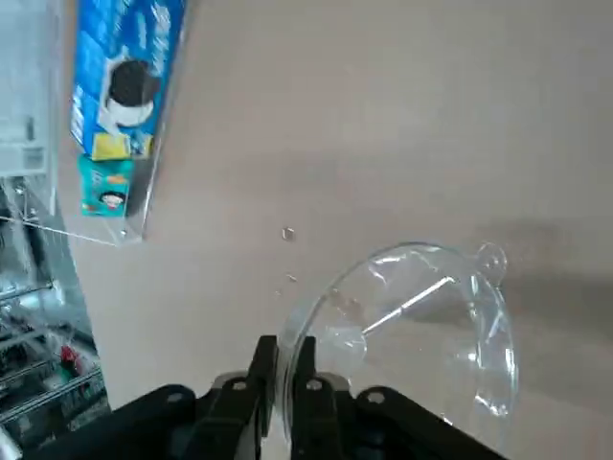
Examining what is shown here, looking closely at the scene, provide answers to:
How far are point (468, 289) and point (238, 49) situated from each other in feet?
0.91

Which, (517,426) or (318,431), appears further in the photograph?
(517,426)

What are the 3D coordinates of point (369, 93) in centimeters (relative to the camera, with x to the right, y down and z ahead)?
(4.4, -10.2, 26.5)

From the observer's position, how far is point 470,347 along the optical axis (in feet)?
0.64

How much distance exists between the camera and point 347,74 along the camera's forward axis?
0.893 ft

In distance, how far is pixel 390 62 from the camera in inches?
9.90

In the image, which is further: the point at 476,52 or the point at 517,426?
the point at 517,426

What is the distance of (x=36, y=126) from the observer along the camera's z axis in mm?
400

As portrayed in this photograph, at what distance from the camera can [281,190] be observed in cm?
33.6

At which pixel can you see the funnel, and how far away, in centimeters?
[421, 326], 20.2 centimeters

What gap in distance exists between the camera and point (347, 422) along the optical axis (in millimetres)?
95

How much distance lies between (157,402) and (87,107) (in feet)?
1.22

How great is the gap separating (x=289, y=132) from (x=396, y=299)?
0.597 ft

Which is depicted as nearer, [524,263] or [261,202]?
[524,263]

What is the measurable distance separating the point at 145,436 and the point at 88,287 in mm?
669

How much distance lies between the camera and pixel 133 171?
1.419 ft

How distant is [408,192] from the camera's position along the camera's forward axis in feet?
0.87

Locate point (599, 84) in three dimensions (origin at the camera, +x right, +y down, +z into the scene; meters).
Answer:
(0.150, -0.078, 0.191)
